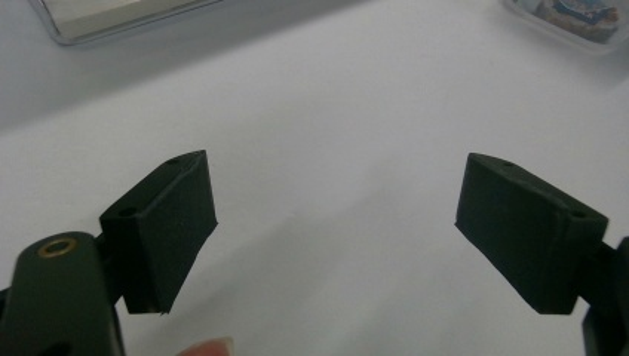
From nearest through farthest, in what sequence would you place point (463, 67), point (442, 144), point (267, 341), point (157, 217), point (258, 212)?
1. point (157, 217)
2. point (267, 341)
3. point (258, 212)
4. point (442, 144)
5. point (463, 67)

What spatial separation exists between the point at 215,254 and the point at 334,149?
73 millimetres

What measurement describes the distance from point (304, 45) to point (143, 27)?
0.313 feet

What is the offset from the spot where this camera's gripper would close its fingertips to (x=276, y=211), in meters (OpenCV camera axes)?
(-0.026, 0.008, 0.026)

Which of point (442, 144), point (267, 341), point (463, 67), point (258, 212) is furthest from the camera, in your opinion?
point (463, 67)

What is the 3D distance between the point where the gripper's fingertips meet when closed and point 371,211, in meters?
0.036

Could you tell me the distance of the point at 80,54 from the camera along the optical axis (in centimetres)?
17.2

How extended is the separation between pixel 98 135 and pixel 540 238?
0.173m

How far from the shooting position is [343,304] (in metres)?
0.123

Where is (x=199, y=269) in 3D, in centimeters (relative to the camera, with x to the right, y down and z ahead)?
(-4.4, 3.5, 12.3)

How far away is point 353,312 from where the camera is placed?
0.122 metres

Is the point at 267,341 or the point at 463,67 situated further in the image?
the point at 463,67

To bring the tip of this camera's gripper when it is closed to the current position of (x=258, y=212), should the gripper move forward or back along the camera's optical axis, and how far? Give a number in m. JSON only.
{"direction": "forward", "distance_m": 0.025}

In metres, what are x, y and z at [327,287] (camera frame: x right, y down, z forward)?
(0.006, 0.043, 0.125)

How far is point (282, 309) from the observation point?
0.119 metres

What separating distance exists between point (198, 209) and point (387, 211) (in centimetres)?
8.5

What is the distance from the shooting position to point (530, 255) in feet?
0.254

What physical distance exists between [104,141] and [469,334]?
0.175 m

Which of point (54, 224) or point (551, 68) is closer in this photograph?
point (54, 224)

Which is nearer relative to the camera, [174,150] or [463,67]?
[174,150]

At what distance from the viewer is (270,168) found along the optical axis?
14.9 centimetres

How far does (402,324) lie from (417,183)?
2.52 inches

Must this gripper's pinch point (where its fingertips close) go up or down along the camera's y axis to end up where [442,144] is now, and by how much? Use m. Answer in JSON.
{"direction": "up", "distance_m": 0.024}

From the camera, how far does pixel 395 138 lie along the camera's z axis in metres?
0.166

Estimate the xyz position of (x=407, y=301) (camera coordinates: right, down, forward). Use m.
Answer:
(0.037, 0.049, 0.126)

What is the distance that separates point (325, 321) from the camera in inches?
4.68

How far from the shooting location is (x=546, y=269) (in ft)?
0.239
